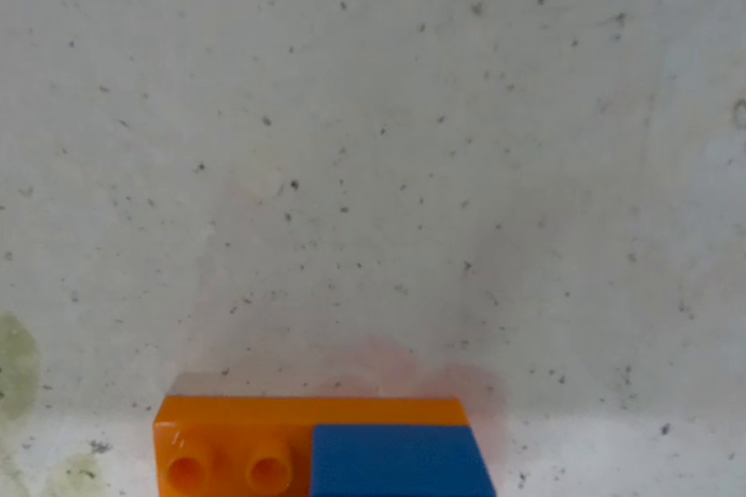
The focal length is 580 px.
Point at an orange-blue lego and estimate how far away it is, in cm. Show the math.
Pixel: (400, 474)
Endpoints: (311, 476), (489, 476)
Apparent span = 489 - 311 = 178 px
True span: about 3.1 cm
Distance from the camera = focal length * true span / apparent span = 580 * 3.1 / 178 = 10.1 cm
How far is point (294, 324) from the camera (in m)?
0.119
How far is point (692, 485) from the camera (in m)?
0.131
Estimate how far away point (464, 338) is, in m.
0.120
